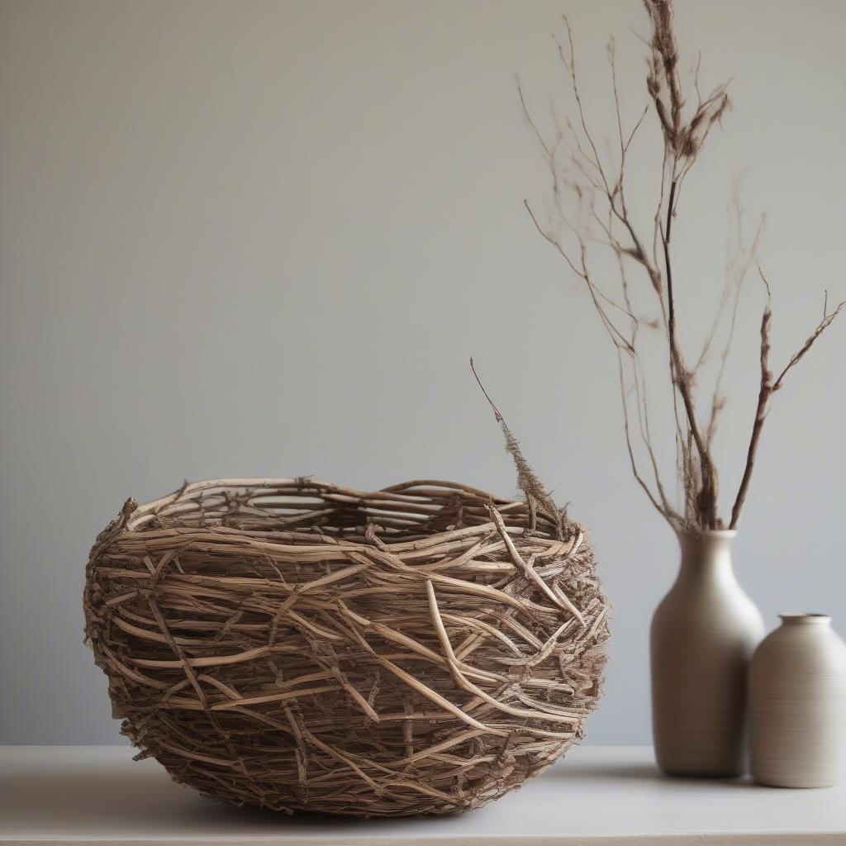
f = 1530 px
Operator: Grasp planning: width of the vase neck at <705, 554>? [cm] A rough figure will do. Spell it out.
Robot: Five centimetres.
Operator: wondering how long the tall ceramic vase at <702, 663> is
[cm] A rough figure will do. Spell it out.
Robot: Twenty-one centimetres.
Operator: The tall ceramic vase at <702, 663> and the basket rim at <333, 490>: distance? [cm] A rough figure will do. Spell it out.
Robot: Thirty-six centimetres.
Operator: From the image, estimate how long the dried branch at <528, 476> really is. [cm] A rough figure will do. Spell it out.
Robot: Sixteen centimetres.
